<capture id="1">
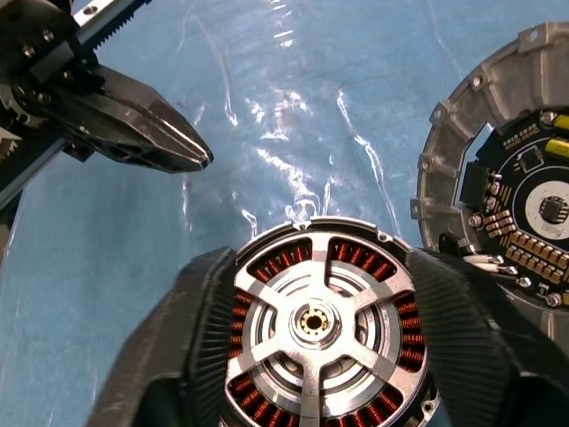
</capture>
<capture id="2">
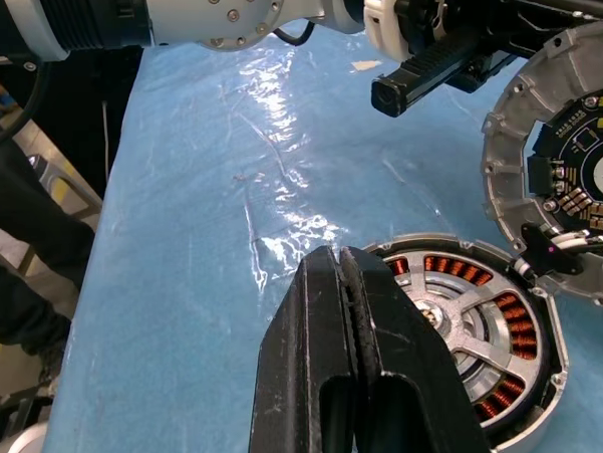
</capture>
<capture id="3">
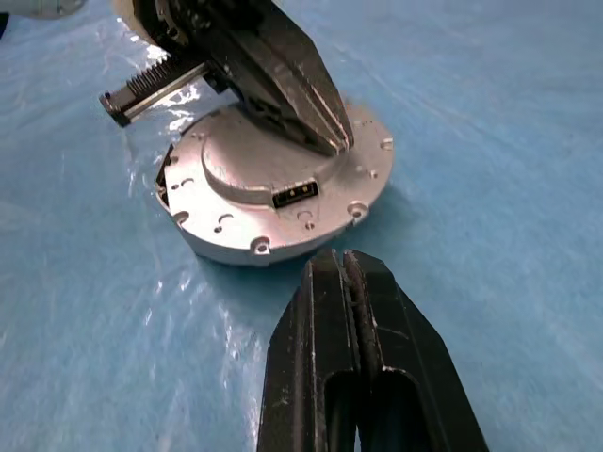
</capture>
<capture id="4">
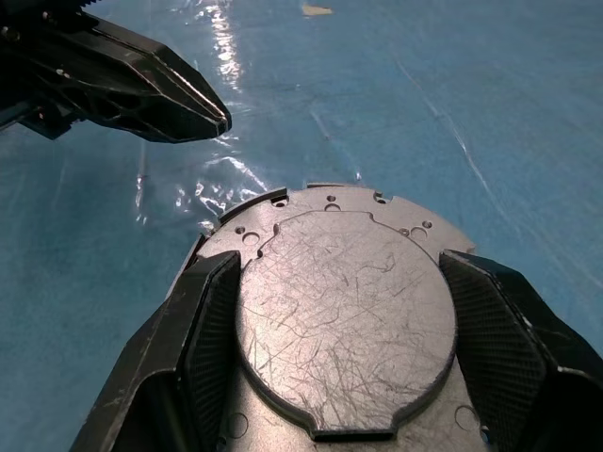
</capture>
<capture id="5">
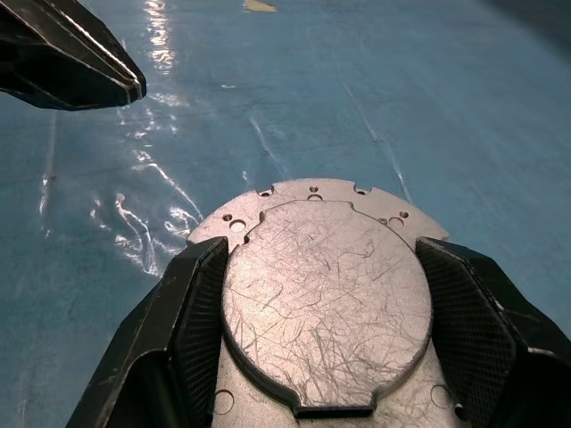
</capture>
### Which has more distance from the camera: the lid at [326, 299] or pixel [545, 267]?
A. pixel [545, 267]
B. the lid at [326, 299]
A

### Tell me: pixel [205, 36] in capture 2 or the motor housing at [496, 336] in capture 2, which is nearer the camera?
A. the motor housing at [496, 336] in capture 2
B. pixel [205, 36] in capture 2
A

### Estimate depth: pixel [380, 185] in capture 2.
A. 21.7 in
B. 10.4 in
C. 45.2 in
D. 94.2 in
B

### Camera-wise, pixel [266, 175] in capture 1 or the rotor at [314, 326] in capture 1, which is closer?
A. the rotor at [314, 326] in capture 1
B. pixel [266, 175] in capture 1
A

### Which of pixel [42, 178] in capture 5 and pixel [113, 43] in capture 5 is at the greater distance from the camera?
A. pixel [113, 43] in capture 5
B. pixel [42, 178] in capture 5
B

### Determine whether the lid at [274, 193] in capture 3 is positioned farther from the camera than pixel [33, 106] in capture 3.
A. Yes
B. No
B

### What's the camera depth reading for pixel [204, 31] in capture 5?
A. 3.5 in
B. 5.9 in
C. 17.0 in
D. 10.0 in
D

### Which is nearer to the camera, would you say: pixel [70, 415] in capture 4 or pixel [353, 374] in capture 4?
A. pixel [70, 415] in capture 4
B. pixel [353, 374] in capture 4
B

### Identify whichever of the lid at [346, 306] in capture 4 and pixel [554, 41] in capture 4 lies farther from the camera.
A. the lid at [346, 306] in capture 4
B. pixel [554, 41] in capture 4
B

